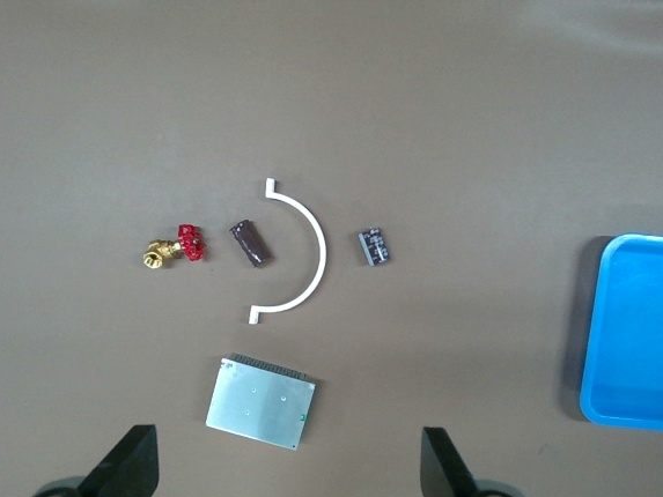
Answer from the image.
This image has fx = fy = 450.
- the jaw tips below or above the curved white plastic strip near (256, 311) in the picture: below
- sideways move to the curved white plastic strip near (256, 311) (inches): 2.9 left
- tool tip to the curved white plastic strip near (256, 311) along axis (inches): 17.4
